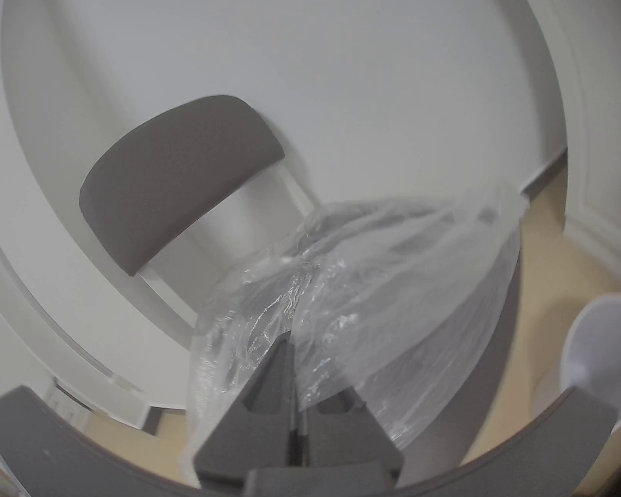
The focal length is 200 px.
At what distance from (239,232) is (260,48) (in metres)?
0.46

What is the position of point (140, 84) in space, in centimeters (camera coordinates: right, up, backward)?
(-42.2, 40.5, -29.5)

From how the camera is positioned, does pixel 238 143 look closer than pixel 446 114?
Yes

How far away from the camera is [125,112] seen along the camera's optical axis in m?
0.32

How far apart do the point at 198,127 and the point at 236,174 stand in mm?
117

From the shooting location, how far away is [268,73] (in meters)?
0.34

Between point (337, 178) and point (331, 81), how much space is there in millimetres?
234

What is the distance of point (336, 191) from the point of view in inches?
19.62

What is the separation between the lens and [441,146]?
1.487 feet

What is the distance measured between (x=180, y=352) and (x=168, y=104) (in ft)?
1.91

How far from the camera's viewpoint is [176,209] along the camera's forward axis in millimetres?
276

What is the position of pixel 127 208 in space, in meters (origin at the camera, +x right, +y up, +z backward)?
(-0.279, 0.056, -0.230)

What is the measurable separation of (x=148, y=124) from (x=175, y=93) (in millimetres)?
171

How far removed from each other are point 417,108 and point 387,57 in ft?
0.47

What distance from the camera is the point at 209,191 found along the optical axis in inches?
12.06

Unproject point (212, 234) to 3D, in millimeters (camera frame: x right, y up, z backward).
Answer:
(-274, 38, -523)

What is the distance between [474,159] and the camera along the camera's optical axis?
1.557 feet

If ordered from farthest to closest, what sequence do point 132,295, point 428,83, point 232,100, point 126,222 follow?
point 428,83, point 232,100, point 132,295, point 126,222

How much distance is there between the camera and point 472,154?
466 millimetres

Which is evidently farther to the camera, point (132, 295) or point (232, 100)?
point (232, 100)

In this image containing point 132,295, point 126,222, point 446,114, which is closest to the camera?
point 126,222

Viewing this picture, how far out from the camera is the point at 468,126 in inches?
16.71

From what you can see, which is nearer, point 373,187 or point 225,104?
point 225,104
